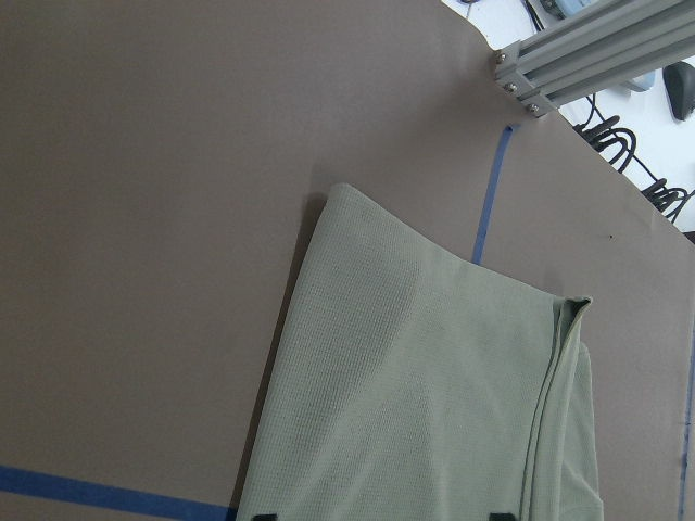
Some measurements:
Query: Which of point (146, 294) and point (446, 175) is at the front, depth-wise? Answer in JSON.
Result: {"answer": "point (146, 294)"}
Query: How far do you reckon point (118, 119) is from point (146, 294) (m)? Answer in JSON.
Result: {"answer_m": 0.091}
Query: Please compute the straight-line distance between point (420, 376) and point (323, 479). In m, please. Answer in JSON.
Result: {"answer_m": 0.100}
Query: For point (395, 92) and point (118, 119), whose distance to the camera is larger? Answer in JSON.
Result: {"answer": "point (395, 92)"}
